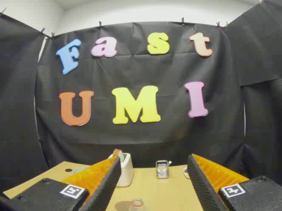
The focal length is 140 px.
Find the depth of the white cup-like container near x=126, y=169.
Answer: about 64.5 cm
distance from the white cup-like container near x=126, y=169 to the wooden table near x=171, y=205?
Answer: about 31.2 cm
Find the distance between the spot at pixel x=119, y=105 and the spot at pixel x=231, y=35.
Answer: about 126.0 cm
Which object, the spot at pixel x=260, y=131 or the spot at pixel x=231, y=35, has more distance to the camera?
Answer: the spot at pixel x=231, y=35
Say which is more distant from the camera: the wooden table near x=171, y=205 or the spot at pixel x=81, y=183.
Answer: the wooden table near x=171, y=205
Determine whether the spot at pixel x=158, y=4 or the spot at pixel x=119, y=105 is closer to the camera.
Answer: the spot at pixel x=119, y=105
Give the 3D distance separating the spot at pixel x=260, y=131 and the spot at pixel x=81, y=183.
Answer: about 114.4 cm
